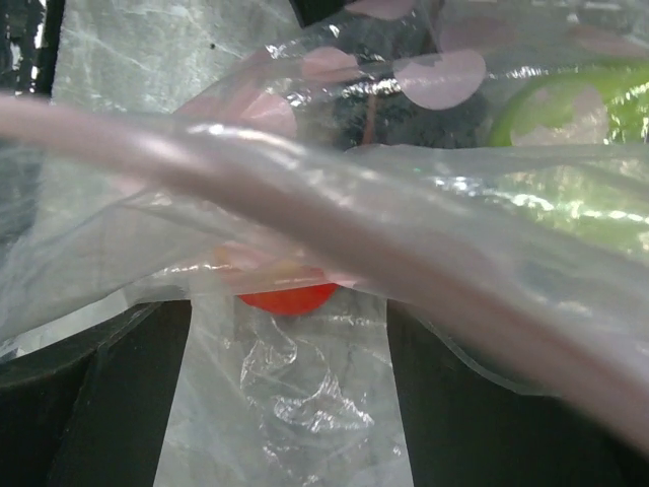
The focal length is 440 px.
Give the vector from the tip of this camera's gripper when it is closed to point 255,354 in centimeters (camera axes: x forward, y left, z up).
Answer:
(5.8, 2.0, -3.4)

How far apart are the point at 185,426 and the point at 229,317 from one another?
2.20 inches

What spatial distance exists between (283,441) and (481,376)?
0.507ft

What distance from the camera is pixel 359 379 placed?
0.674 feet

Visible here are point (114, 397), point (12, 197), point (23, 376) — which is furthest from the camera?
point (12, 197)

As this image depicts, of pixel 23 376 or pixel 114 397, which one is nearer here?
pixel 23 376

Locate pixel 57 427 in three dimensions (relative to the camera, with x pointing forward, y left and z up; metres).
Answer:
(0.069, 0.043, -0.030)

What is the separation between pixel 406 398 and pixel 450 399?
0.121ft

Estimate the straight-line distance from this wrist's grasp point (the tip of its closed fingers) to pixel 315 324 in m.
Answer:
0.062

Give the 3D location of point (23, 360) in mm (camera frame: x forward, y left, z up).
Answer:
(82, 58, -23)

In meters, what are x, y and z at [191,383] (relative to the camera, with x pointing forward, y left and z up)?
(0.206, 0.064, -0.066)

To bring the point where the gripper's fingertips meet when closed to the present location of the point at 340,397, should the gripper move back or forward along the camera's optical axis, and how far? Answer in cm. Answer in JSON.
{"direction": "forward", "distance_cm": 5.6}

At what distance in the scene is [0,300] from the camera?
0.717 ft

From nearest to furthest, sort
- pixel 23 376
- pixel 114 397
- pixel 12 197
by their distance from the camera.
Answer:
pixel 23 376 < pixel 114 397 < pixel 12 197

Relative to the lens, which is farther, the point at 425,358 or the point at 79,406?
the point at 425,358

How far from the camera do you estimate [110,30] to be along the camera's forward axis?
0.218 meters

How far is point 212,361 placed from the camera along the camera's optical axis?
207 mm

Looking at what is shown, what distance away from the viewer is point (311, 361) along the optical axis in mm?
206

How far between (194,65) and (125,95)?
0.125 feet

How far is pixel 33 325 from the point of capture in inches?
8.33

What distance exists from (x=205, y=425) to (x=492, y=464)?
0.550 ft

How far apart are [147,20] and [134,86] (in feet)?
0.115

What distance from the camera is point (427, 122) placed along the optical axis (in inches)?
5.94

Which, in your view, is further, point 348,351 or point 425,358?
point 348,351

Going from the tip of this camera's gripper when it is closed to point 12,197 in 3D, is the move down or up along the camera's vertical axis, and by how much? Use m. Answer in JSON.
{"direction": "up", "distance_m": 0.043}

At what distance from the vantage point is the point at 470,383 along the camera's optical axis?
0.077m

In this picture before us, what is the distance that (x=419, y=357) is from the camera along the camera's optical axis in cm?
10.7
